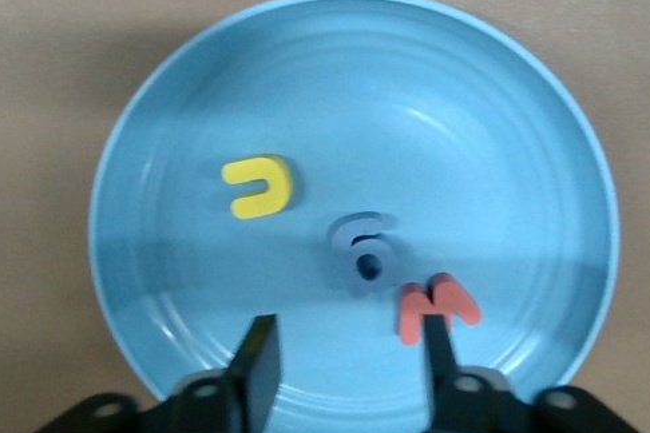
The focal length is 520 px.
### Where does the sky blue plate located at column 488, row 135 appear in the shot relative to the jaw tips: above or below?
above

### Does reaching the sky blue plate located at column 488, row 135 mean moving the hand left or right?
right

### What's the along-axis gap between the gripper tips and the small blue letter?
roughly 47 millimetres

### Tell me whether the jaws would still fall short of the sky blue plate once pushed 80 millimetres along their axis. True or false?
false

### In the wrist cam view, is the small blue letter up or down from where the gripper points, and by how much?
14 millimetres up

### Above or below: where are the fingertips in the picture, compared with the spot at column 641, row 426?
above

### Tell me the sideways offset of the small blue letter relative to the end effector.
4 millimetres right

